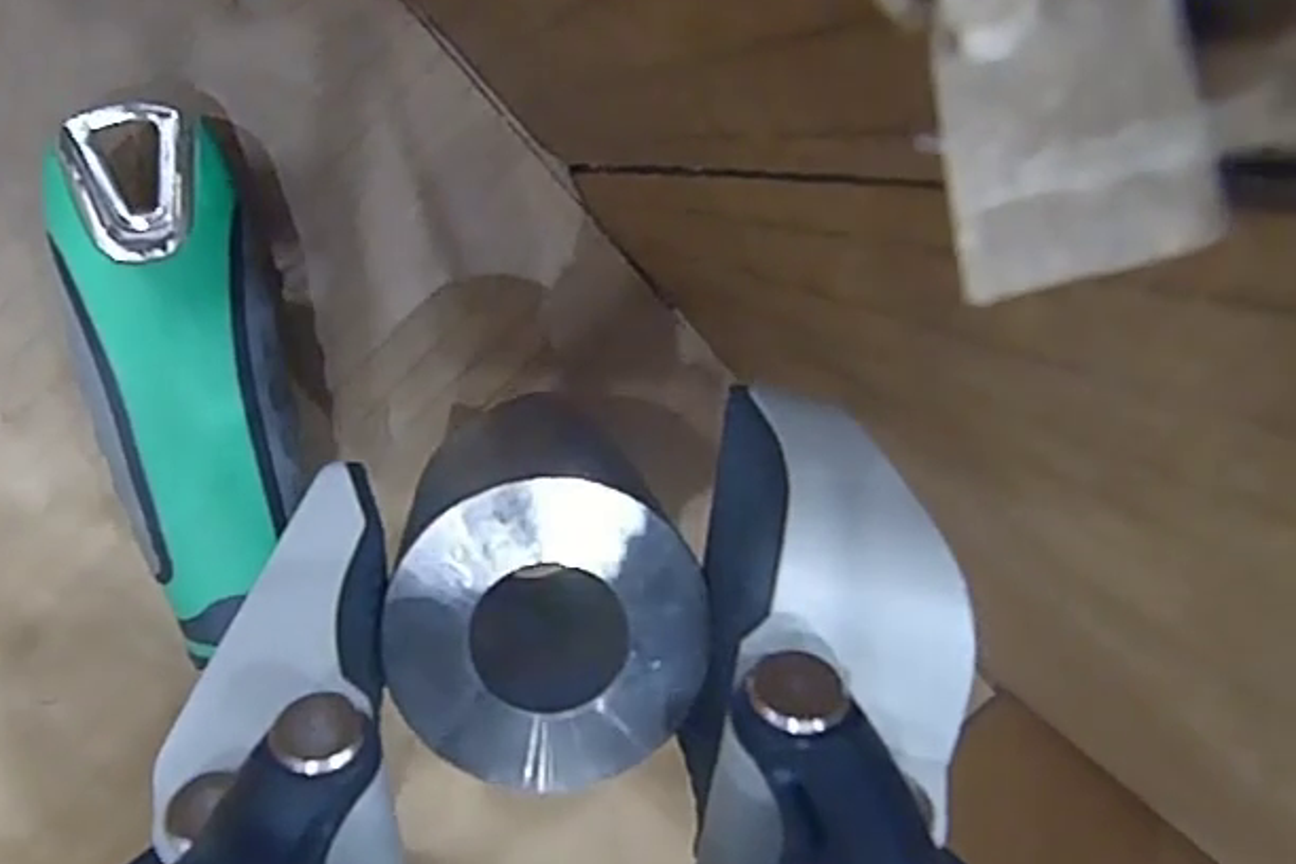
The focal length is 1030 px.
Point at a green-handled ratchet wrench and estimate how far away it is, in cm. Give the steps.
Position in the image: (170, 282)
Opposite edges: (85, 397), (282, 358)
Apparent span = sqrt((282 - 85)**2 + (397 - 358)**2) = 201 px
Physical span ~ 2.7 cm
Distance from the camera = focal length * physical span / apparent span = 1030 * 2.7 / 201 = 13.8 cm
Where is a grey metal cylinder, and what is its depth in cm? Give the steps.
Position in the image: (547, 632)
Opposite edges: (396, 702), (661, 513)
Apparent span = sqrt((661 - 396)**2 + (702 - 513)**2) = 325 px
Physical span ~ 3.4 cm
Distance from the camera = focal length * physical span / apparent span = 1030 * 3.4 / 325 = 10.8 cm
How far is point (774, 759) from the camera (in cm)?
8.4
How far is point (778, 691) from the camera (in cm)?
8.8
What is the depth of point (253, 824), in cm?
7.9
